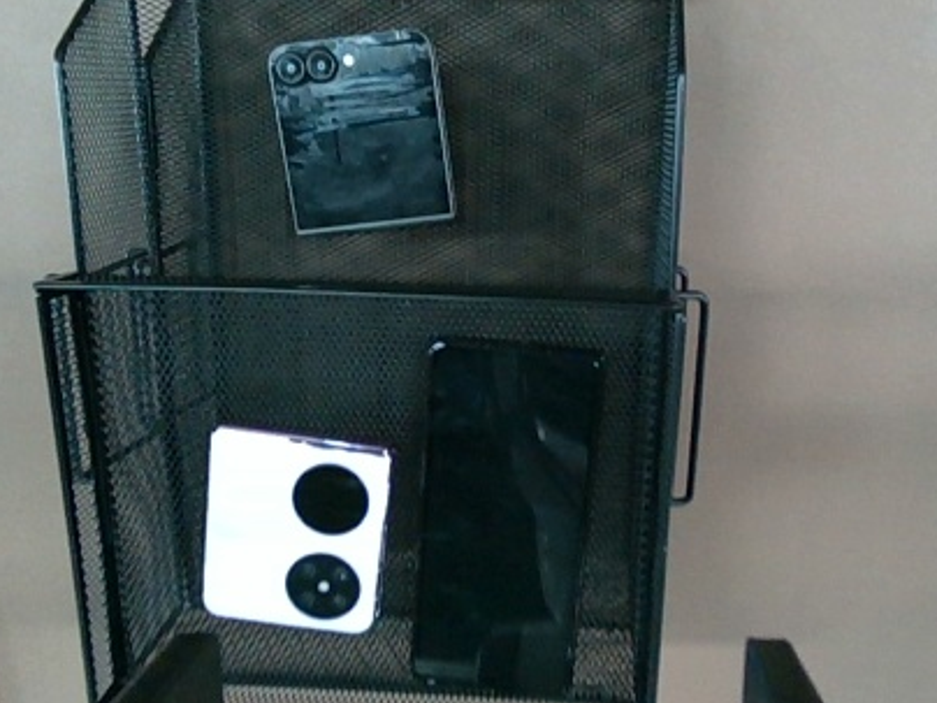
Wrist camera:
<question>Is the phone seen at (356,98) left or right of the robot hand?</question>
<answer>The phone seen at (356,98)? left.</answer>
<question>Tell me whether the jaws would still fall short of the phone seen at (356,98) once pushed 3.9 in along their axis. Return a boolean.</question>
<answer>True</answer>
